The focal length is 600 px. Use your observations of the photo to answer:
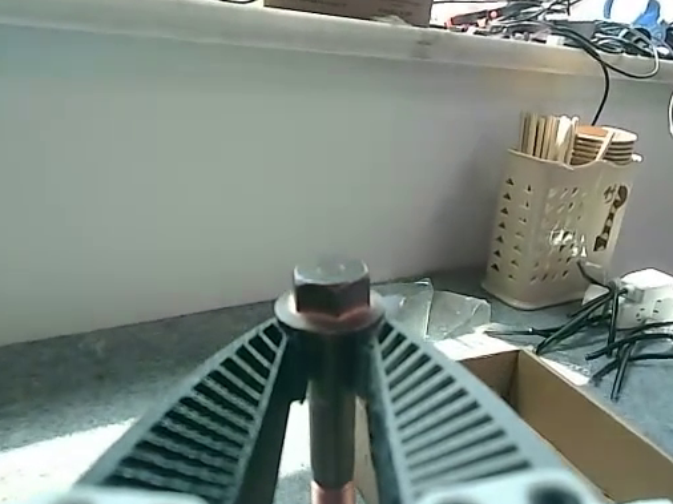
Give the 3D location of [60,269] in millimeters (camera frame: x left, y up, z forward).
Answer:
(215, -13, 475)

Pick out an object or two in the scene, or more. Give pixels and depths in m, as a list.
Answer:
- basket (559,234): 0.611 m
- bolt (330,287): 0.120 m

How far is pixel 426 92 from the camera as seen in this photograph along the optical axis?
595 mm

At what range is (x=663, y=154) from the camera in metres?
0.801

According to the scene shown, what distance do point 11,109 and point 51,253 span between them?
0.366ft

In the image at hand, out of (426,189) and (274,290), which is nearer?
(274,290)

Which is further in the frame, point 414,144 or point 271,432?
point 414,144

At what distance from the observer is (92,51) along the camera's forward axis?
42.9 centimetres

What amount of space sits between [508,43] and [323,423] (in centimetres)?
55.9

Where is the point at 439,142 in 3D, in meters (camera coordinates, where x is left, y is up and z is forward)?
(-0.110, 0.116, 0.630)

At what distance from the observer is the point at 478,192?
0.687m

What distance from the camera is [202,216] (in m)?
0.521

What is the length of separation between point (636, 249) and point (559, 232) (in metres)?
0.306

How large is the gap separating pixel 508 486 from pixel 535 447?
1.1 centimetres

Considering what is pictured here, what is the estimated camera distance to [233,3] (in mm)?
441

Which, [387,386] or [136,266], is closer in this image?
[387,386]

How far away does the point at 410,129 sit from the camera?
1.974 feet

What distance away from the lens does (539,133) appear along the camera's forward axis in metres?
0.618
